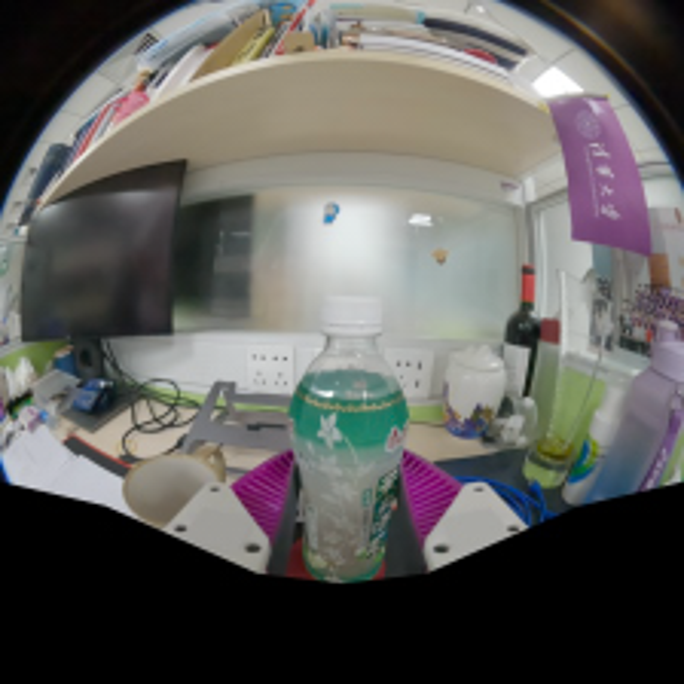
Q1. what is distance of pixel (490, 203) to the camera
(in cm)
A1. 40.7 cm

Q2. What's the straight distance from pixel (514, 462) over to pixel (416, 273)? (in cm)
A2. 35.5 cm

Q3. Looking at this photo, would you say pixel (416, 273) is nearer to the camera than pixel (514, 462)? Reply YES or NO.
A3. NO

